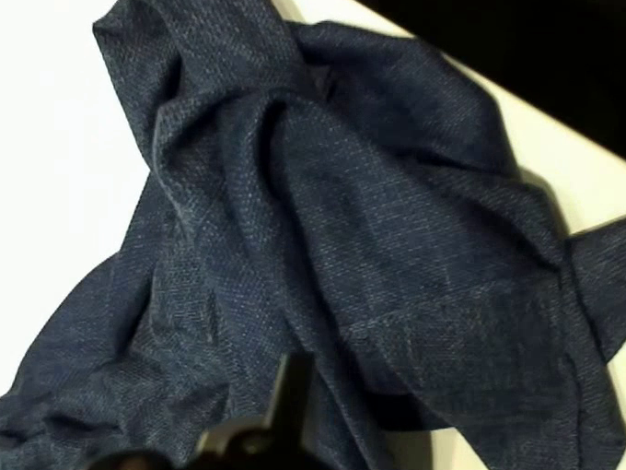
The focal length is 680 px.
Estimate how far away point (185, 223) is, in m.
0.42
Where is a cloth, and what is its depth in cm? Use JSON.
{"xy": [419, 227], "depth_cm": 44.5}
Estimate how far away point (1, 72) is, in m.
0.57
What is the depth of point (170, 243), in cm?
53.9
